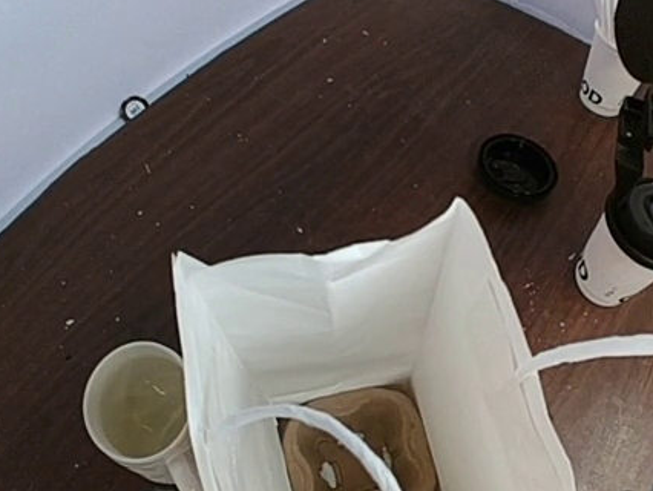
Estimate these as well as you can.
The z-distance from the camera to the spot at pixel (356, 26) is 0.690 meters.
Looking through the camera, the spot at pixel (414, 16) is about 0.700 meters away.
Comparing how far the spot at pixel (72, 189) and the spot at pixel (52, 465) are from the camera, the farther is the spot at pixel (72, 189).
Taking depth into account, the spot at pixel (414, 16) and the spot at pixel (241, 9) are 0.253 meters apart.
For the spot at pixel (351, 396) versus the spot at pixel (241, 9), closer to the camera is the spot at pixel (351, 396).
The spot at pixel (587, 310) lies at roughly 0.443 meters from the camera.
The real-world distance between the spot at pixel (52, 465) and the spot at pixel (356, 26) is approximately 0.652 meters.
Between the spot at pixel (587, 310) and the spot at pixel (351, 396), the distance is 0.245 meters.
